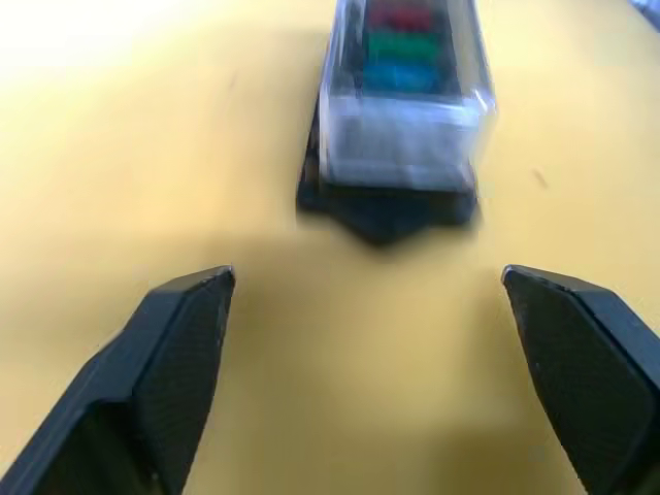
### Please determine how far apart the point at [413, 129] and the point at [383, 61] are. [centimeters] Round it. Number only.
2

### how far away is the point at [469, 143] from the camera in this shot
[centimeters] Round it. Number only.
11

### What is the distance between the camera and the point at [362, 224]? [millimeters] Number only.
114

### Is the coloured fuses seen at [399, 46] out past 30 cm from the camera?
nope

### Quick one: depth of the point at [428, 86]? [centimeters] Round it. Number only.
10

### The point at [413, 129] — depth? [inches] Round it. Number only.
4

